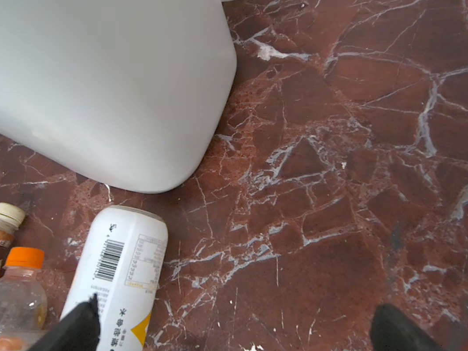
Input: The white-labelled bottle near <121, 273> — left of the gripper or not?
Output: Yes
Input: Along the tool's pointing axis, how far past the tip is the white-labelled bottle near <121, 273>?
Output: Approx. 10.0 cm
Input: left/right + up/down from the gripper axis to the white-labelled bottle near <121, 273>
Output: 8.0 cm left / 9.4 cm down
